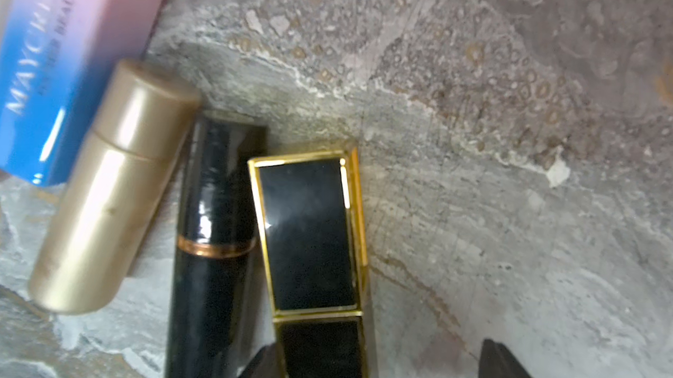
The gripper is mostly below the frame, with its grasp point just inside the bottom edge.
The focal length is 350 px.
The straight-line distance between the gripper tips and the pink-and-blue tube at (79, 16) is 0.109 meters.
The jaws are nearer to one of the gold tube at (114, 187) and the round black lipstick at (214, 257), namely the round black lipstick.
Getting the TCP in line with the square black-and-gold lipstick at (311, 235) takes 0.018 meters left and 0.036 meters up.
The camera sees the square black-and-gold lipstick at (311, 235) at a depth of 0.084 meters.
